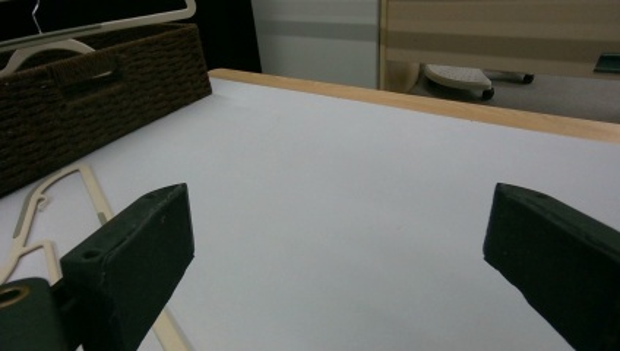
(1) Of the spot at (x=78, y=82) and the spot at (x=206, y=233), is the latter farther from the camera?
Solution: No
(2) What's the z-distance of the spot at (x=572, y=274) from the camera, in cm? Answer in a sentence.
Solution: Its depth is about 6.8 centimetres.
(3) Distance between the spot at (x=572, y=315) and the spot at (x=206, y=233) please
I need it in cm. Tell me briefly.
Solution: Around 27.8 centimetres.
